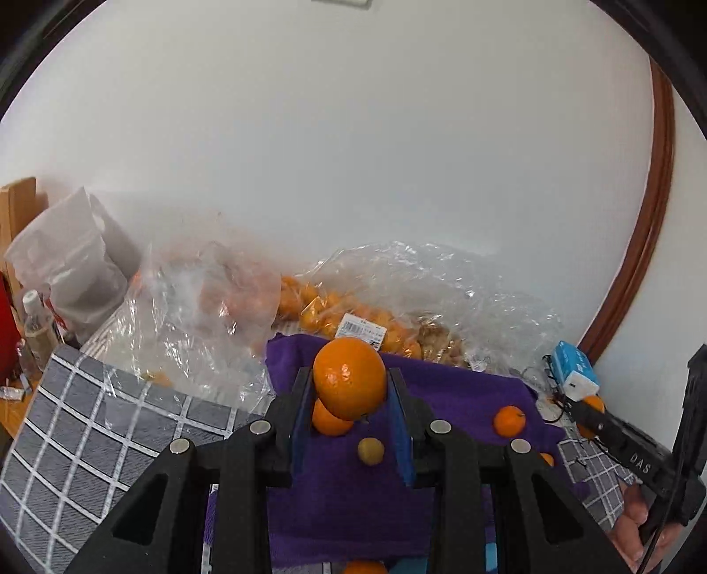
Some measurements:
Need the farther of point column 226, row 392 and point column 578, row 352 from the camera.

point column 578, row 352

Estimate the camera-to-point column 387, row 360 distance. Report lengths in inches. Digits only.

11.7

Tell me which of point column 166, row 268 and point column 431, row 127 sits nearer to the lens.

point column 166, row 268

